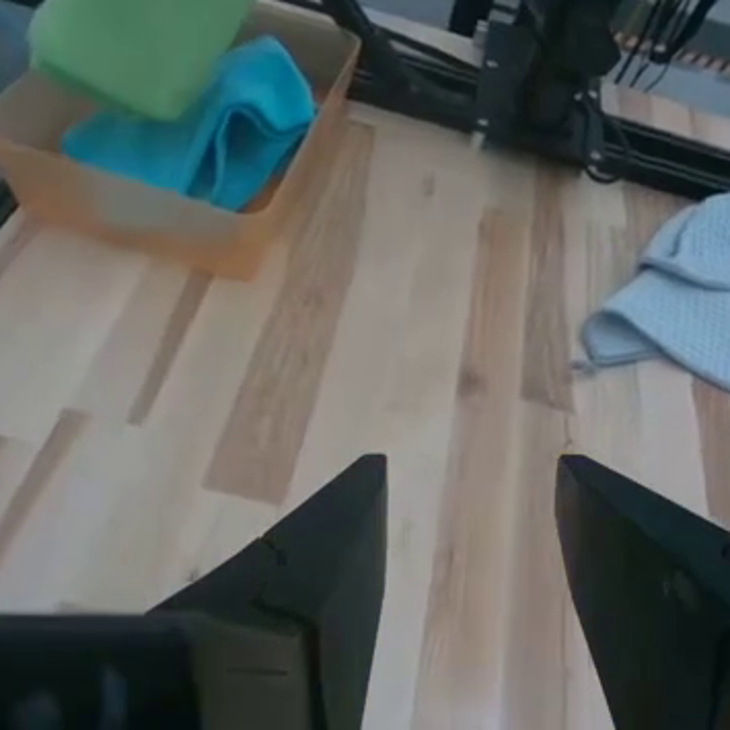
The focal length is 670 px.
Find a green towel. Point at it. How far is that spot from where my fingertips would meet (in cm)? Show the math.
Where the fingertips would meet: at (476, 479), depth: about 10.9 cm
Green towel: at (130, 44), depth: about 40.3 cm
Ahead = object depth - fingertip depth = 40.3 - 10.9 = 29.4 cm
Right of the fingertips: about -18.1 cm
Down from the fingertips: about -21.3 cm
Distance = sqrt(ahead^2 + right^2 + down^2) = sqrt(29.4^2 + (-18.1)^2 + (-21.3)^2) = 40.6 cm
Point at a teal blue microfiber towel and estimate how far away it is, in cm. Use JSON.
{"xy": [208, 155], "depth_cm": 45.9}
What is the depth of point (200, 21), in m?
0.41
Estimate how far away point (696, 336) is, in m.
0.52
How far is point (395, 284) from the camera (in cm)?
48.8
